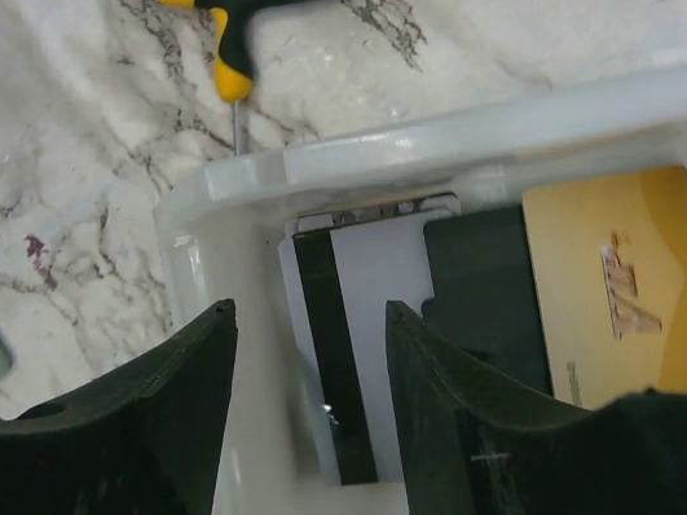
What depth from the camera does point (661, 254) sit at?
16.0 centimetres

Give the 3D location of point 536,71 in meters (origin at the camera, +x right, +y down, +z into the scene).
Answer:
(0.066, -0.064, 0.173)

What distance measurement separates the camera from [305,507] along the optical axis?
0.185 m

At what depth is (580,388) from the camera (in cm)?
16.3

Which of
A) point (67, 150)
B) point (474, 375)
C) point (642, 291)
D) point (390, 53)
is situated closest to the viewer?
point (474, 375)

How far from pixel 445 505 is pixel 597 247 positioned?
4.53 inches

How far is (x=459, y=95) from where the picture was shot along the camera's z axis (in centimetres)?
17.8

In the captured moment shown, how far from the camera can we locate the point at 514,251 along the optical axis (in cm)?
16.1

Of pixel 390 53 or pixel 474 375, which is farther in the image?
pixel 390 53

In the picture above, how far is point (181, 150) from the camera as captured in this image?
0.642 feet

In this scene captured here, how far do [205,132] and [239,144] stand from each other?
0.050 ft

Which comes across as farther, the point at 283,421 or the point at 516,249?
the point at 283,421

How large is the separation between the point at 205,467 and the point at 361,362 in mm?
68

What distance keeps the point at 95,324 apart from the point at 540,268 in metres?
0.172

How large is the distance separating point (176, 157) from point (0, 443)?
0.166m

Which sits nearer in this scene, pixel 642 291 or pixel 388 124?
pixel 642 291

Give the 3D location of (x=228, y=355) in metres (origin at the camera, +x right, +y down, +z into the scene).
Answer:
(-0.031, 0.026, 0.136)

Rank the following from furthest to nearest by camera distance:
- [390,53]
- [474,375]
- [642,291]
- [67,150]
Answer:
1. [67,150]
2. [390,53]
3. [642,291]
4. [474,375]

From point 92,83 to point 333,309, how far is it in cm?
13.6

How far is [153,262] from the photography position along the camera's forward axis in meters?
0.200

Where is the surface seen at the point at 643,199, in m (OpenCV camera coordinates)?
(0.094, -0.018, 0.160)

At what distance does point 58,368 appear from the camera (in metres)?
0.211

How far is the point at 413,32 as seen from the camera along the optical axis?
17.9 cm
